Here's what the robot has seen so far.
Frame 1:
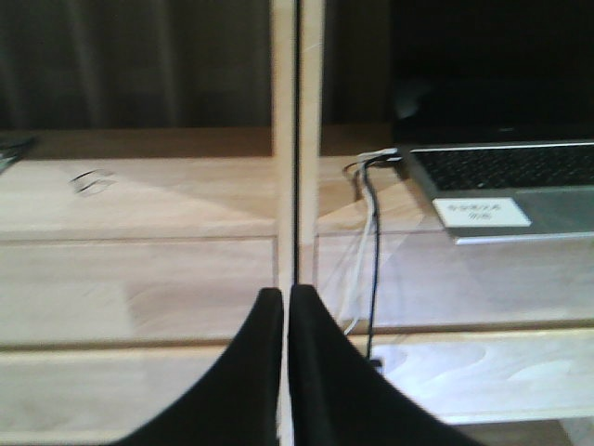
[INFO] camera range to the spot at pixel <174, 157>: 61.5 cm
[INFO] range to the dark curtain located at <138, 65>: 76.1 cm
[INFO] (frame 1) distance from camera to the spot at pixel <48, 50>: 74.6 cm
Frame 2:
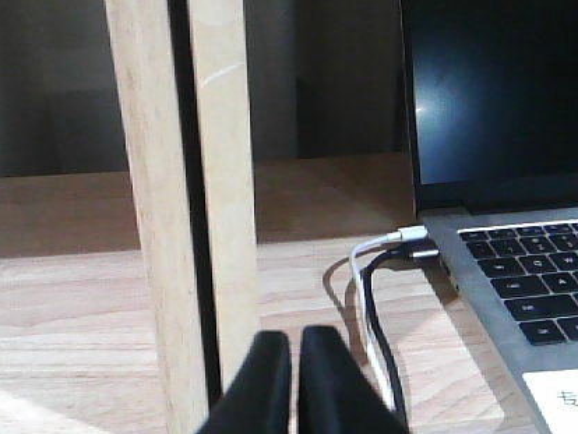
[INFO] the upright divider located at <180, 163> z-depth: 23.5 cm
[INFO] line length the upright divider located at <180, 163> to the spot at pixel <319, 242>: 22.9 cm
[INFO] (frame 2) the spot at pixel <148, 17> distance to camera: 20.8 cm
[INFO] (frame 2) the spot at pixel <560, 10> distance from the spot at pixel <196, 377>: 33.8 cm
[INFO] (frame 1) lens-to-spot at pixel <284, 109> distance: 40.6 cm
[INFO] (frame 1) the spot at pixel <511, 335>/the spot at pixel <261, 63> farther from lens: the spot at pixel <261, 63>
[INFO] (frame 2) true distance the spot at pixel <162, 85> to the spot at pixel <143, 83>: 0.6 cm
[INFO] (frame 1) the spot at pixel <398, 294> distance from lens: 51.2 cm
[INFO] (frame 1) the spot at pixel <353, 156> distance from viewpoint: 61.0 cm
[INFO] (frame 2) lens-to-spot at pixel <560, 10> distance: 44.7 cm
